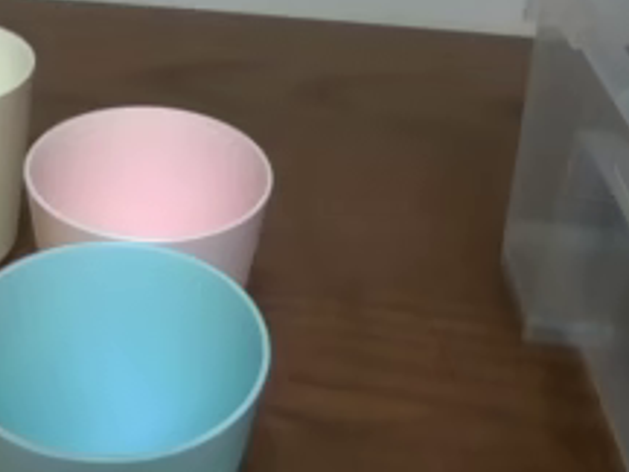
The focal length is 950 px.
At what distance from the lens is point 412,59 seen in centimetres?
57.5

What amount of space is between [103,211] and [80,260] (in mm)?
77

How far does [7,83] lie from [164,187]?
0.255 feet

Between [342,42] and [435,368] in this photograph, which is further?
[342,42]

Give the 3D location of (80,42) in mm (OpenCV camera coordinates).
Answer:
(-139, -114, 544)

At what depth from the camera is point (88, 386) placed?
27.8 cm

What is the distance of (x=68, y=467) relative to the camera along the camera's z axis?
20.1cm

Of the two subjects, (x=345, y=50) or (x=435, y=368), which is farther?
(x=345, y=50)

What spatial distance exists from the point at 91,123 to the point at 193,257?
85mm

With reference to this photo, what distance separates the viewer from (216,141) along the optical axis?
31.8cm

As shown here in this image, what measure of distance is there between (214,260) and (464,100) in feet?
0.97

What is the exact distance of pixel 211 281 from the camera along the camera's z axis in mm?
252

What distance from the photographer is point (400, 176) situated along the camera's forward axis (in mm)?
468

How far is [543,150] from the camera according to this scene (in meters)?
0.36

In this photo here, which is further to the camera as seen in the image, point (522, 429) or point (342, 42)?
point (342, 42)

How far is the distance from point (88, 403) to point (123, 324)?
0.096ft

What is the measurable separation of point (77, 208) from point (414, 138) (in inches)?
8.87

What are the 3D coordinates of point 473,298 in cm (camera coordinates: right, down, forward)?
(6.4, 2.5, 39.7)

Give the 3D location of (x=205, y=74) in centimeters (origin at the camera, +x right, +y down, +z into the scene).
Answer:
(-6.3, -9.2, 53.0)

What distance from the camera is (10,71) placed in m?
0.35

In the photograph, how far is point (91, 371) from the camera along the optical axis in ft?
0.91
